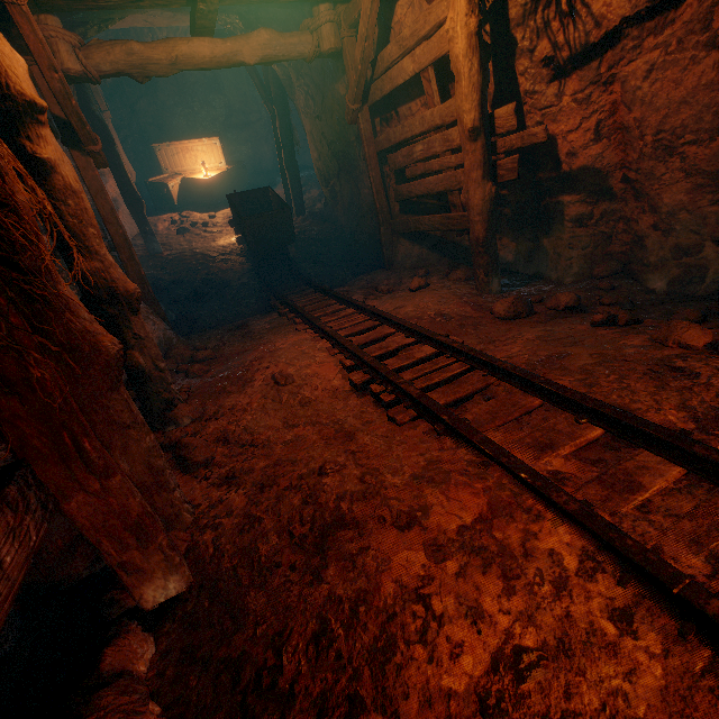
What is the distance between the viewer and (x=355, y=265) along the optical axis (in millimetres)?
8125

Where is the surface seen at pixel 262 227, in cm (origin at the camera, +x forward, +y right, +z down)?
(735, -199, -270)

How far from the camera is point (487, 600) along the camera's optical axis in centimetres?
133

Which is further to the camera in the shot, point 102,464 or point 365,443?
point 365,443

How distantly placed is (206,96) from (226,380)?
12.8 meters

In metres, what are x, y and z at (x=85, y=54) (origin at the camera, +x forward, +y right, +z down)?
(4.51, -3.43, -3.82)

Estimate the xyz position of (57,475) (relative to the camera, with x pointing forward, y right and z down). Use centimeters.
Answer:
(141, -118, 46)

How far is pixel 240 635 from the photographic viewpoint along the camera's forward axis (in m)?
1.51

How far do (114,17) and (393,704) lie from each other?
369 inches

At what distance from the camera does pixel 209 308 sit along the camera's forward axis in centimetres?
735

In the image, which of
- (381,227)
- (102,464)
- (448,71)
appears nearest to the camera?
(102,464)

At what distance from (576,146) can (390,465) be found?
4.03 metres

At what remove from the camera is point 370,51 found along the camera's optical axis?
5.11m

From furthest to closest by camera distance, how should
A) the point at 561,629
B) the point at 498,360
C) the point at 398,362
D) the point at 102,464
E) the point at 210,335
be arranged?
the point at 210,335, the point at 398,362, the point at 498,360, the point at 102,464, the point at 561,629

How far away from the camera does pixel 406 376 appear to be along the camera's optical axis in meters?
3.08

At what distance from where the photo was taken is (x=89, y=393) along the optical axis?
172cm

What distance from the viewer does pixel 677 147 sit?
320 centimetres

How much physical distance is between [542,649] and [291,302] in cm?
548

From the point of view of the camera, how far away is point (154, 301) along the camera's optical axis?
5469 mm

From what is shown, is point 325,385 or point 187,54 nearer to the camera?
point 325,385

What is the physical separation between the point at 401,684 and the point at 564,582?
2.26ft

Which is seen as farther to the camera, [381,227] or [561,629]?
[381,227]

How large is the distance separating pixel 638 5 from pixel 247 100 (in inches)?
519
